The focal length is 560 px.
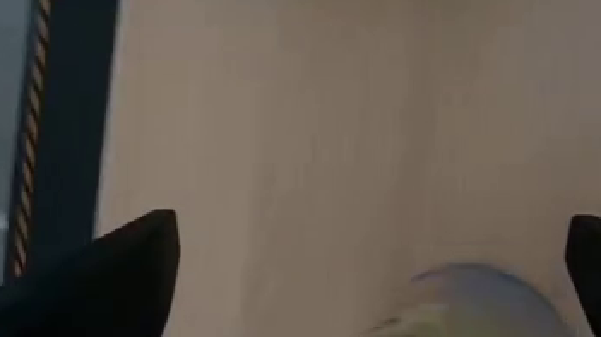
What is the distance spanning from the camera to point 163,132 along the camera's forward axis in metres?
0.228

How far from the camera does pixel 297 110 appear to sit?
0.676 ft

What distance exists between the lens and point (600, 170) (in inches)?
6.60

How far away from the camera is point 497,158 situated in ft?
0.587

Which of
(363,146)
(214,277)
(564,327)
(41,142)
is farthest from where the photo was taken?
(41,142)

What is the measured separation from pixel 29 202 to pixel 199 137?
136.5 centimetres

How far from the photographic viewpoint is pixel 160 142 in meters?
0.229

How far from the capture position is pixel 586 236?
3.91 inches

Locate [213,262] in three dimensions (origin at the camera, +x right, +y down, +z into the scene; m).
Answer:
(-0.034, 0.036, 0.219)

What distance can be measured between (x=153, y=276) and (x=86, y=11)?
141.6 cm

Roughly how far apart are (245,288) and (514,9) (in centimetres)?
13.9

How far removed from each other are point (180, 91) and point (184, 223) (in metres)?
0.053

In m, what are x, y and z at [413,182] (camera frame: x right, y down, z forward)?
(0.039, 0.005, 0.189)

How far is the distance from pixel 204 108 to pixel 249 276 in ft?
0.221

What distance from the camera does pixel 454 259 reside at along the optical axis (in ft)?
0.604

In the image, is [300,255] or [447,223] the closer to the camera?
[447,223]

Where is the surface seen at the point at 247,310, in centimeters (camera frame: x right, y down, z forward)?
(-2.0, 5.4, 21.4)

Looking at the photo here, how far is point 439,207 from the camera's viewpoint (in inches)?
7.33

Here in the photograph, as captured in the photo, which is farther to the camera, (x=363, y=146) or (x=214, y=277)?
(x=214, y=277)

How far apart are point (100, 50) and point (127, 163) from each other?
1208 millimetres

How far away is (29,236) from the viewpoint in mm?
1426

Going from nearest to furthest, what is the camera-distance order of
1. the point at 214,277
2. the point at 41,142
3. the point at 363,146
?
the point at 363,146 → the point at 214,277 → the point at 41,142
